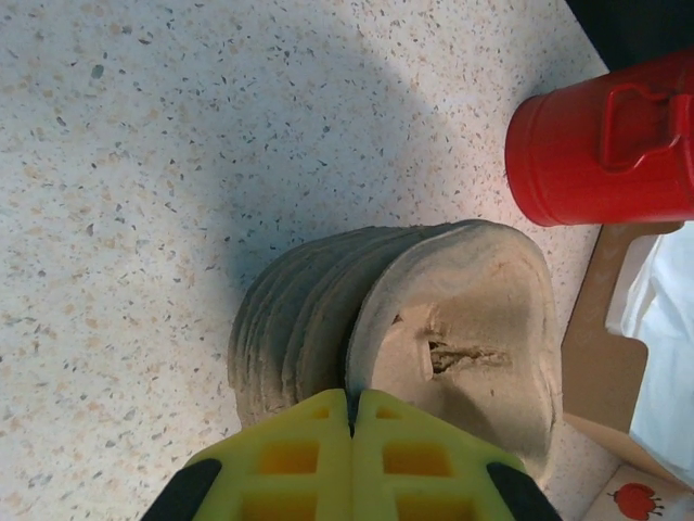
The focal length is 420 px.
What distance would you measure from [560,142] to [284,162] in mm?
162

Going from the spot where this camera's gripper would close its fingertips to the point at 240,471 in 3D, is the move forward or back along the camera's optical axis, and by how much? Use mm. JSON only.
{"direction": "back", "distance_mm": 33}

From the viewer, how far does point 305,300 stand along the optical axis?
5.03 inches

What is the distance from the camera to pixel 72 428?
15.0cm

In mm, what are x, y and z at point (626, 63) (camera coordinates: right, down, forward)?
(237, -166, 354)

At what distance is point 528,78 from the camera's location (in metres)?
0.28

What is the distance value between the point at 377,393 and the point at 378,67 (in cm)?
18.2

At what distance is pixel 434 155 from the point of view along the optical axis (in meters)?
0.24

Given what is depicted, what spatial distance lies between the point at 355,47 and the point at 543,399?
180 mm

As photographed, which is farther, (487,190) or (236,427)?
(487,190)

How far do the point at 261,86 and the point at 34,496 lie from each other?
0.18 metres

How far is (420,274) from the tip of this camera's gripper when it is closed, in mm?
39

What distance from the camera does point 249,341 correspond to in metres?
0.14

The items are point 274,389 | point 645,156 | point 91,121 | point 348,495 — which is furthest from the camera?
point 645,156

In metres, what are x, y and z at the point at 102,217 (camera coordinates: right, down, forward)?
(-0.090, -0.016, 0.154)

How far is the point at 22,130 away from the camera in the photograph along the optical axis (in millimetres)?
140

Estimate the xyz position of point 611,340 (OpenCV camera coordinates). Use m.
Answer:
(0.183, 0.056, 0.290)

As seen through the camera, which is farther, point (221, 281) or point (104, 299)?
point (221, 281)

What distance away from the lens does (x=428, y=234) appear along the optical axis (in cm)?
12.2

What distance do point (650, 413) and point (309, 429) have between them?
0.33 m

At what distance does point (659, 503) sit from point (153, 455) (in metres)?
0.37

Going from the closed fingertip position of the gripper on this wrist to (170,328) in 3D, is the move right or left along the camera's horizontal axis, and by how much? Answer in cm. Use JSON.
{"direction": "left", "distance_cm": 7.1}

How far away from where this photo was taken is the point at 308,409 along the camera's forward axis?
3.16 inches

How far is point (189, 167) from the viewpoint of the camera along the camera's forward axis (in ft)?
0.56

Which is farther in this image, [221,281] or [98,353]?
[221,281]

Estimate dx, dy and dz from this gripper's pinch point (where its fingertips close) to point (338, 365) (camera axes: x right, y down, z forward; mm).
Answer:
(-3, -8, 14)

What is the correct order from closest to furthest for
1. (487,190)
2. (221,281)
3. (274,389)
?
(274,389) → (221,281) → (487,190)
